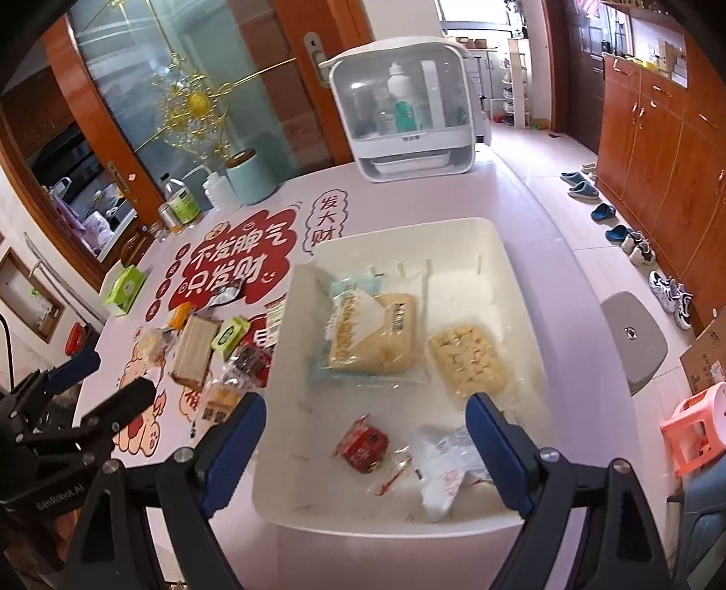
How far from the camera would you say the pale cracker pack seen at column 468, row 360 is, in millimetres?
267
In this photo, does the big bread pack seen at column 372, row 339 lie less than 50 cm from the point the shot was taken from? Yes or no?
yes
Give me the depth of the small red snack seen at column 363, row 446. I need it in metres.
0.237
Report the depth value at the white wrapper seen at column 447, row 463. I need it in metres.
0.189
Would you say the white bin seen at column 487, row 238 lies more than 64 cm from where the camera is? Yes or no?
no
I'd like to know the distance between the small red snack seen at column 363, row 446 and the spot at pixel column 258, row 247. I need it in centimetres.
44.9
